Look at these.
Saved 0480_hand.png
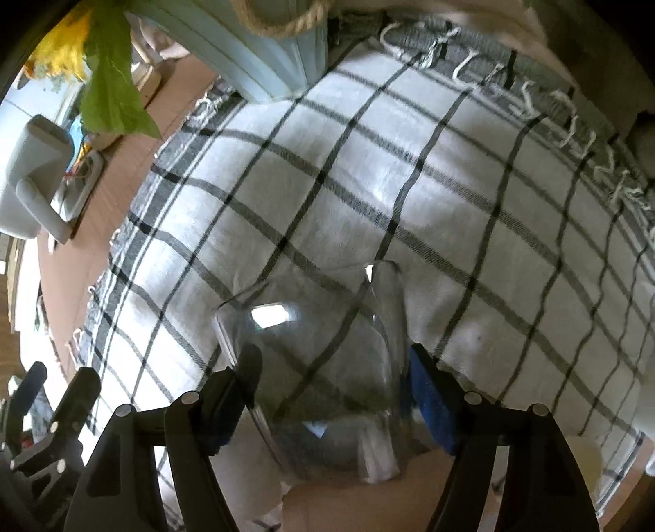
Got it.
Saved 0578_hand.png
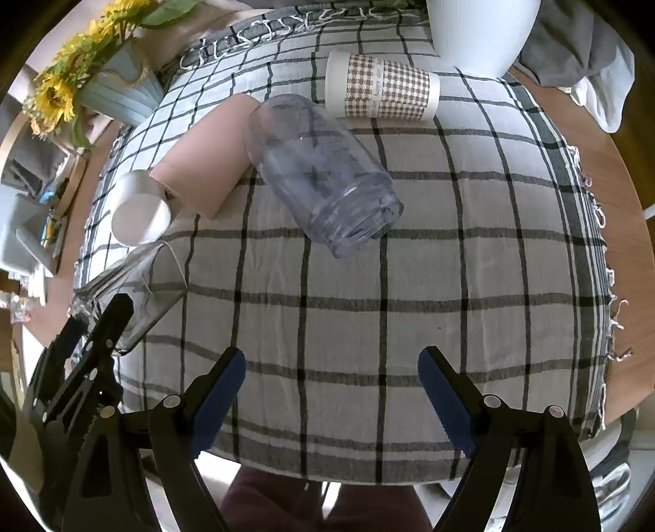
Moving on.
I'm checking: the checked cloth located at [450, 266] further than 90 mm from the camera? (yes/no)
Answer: Yes
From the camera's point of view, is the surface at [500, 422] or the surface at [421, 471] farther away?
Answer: surface at [421, 471]
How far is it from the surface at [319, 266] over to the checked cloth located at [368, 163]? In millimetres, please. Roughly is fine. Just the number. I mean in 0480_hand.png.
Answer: 78
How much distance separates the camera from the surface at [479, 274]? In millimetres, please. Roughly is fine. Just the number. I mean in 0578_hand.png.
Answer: 161
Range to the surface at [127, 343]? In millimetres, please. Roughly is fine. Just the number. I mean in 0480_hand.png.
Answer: 174
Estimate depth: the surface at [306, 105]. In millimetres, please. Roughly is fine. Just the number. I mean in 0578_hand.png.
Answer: 141
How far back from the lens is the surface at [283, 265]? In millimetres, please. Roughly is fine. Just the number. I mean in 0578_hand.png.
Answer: 189
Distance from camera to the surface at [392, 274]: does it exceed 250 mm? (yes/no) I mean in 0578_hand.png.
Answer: No
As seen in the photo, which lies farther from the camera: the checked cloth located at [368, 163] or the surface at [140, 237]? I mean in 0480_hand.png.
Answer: surface at [140, 237]
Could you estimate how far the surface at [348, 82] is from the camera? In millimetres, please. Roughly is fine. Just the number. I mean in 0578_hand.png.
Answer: 151
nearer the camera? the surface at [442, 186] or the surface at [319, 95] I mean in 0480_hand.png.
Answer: surface at [442, 186]
